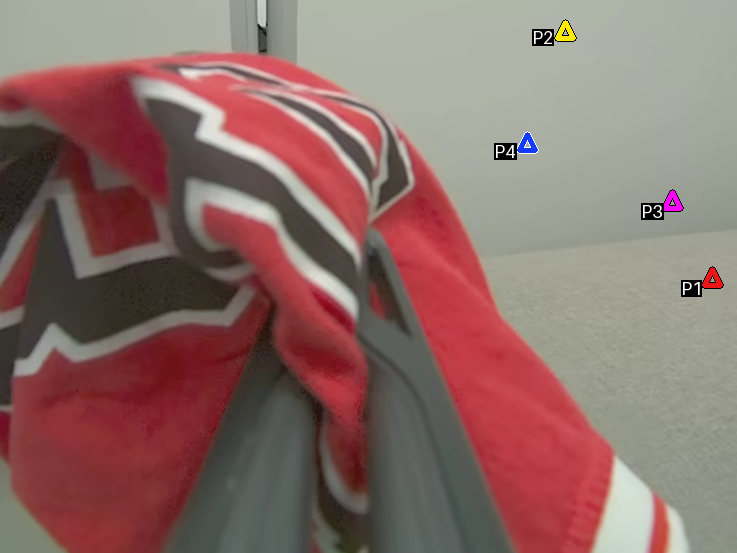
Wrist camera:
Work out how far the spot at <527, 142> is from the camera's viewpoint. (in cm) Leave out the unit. 87.6
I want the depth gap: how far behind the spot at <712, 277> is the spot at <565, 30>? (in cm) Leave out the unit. 28.5
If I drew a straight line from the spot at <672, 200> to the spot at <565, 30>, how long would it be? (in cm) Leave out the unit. 40.4
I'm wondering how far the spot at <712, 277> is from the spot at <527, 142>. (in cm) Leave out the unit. 40.8
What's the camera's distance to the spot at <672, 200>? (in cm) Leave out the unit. 104.5
